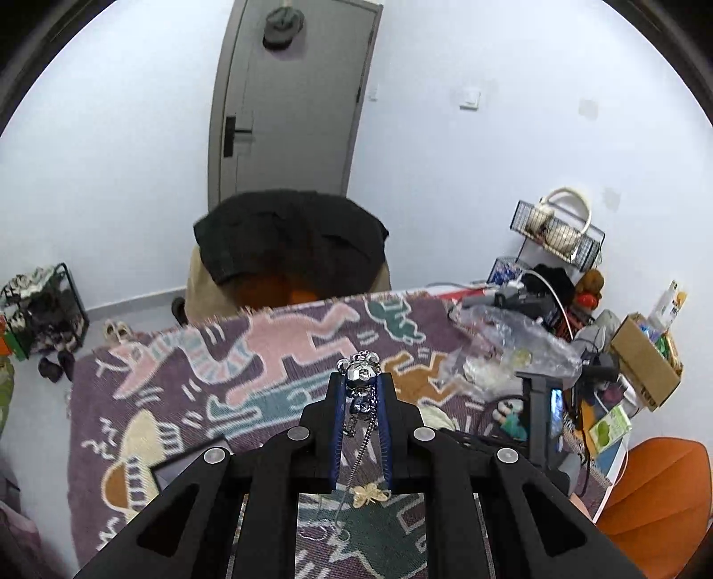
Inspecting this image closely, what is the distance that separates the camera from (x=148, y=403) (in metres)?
0.301

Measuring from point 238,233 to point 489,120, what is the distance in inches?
37.41

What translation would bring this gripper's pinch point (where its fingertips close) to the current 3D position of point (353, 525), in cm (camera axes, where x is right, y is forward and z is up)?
(-0.6, 11.2, -21.3)

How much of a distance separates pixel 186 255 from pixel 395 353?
59.47 inches

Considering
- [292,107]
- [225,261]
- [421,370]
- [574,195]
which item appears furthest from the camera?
[292,107]

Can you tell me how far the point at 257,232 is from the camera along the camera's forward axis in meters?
0.573

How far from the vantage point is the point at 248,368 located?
40.1 cm

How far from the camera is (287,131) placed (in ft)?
4.198

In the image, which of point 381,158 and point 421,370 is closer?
point 421,370

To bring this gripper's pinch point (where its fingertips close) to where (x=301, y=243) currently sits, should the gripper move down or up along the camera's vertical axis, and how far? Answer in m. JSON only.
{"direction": "up", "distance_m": 0.193}

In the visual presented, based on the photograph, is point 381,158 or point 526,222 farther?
point 381,158

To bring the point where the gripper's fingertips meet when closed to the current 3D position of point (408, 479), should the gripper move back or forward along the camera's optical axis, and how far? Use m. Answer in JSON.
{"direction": "back", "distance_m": 0.066}

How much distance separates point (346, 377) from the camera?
4.77 inches

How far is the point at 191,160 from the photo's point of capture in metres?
1.105

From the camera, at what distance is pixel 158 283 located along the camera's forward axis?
1.394m

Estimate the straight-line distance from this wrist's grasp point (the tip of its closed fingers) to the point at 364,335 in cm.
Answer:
37.6

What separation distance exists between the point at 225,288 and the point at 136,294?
4.482 feet

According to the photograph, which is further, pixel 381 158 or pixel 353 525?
pixel 381 158

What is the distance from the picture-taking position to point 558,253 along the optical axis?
23.51 inches

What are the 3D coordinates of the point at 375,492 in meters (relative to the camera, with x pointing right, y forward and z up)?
(0.020, 0.278, -0.220)

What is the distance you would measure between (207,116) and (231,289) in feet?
3.819

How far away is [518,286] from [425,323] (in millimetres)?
297

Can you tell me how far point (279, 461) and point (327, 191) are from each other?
1806mm

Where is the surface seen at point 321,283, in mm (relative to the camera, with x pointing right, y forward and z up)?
(-88, 646, 61)

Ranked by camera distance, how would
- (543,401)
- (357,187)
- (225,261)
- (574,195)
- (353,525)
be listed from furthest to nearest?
1. (357,187)
2. (574,195)
3. (225,261)
4. (353,525)
5. (543,401)

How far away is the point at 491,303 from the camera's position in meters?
0.535

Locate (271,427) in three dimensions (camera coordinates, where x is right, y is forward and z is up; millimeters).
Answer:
(-117, 330, -157)
